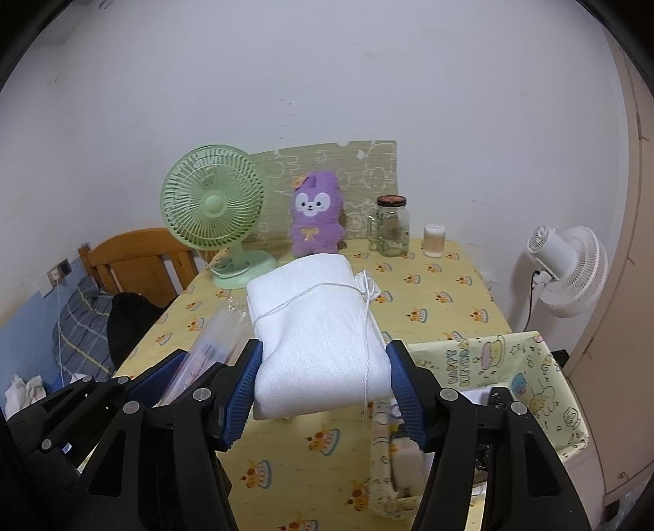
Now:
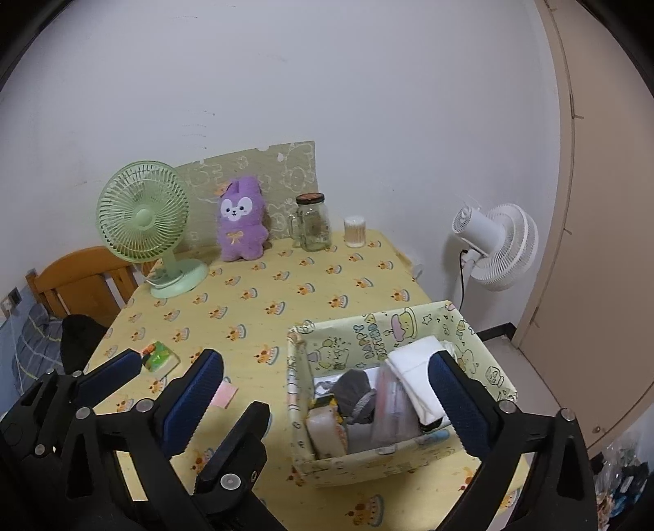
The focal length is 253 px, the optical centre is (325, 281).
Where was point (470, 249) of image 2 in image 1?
[542, 271]
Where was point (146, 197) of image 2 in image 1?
[217, 182]
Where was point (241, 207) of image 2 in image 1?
[318, 203]
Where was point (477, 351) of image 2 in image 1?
[559, 390]
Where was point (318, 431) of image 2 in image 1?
[401, 465]
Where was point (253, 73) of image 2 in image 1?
[332, 65]
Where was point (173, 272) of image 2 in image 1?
[240, 263]
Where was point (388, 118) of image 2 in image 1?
[471, 124]
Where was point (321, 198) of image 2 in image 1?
[403, 202]
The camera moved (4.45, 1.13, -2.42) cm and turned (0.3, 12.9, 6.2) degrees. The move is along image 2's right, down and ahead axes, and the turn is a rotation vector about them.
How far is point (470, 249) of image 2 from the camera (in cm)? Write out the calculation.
In image 1: (542, 271)
Lens distortion: too large to triangulate
Depth ≈ 67.7 cm
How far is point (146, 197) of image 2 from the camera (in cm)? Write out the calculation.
In image 1: (217, 182)
Lens distortion: too large to triangulate
Depth ≈ 38.5 cm
